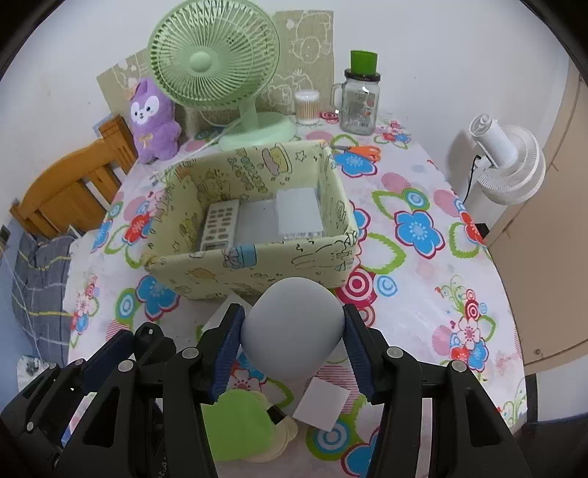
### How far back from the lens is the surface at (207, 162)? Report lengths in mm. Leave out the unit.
259

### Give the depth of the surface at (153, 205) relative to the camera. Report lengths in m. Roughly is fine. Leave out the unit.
0.36

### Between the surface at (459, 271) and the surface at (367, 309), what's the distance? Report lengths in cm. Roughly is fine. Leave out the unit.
15

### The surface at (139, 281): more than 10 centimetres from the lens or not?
Yes

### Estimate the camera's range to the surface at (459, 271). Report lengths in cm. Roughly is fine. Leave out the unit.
25

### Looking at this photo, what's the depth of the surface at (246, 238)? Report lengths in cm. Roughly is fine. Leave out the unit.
29

